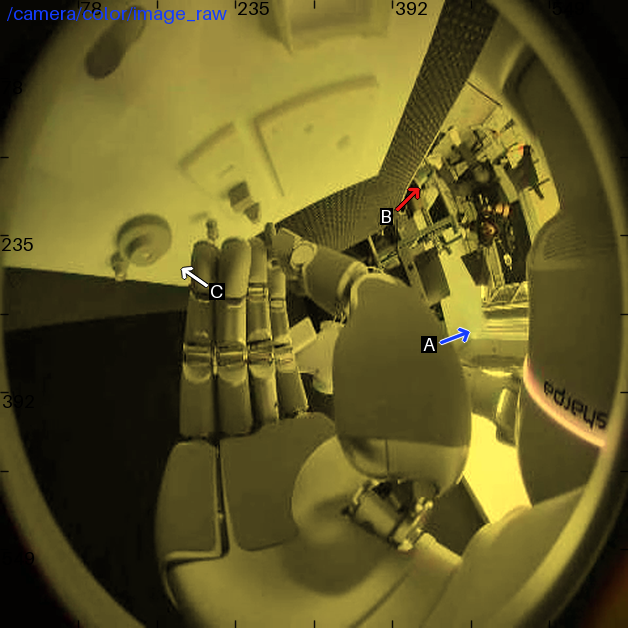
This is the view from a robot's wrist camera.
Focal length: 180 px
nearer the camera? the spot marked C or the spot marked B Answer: In this photo, of the spot marked C and the spot marked B, the one closer to the camera is the spot marked C.
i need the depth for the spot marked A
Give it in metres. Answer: The photo places the spot marked A at a depth of 2.725 m.
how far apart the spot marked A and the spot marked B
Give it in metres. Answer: The direct distance between the spot marked A and the spot marked B works out to 3.121 m.
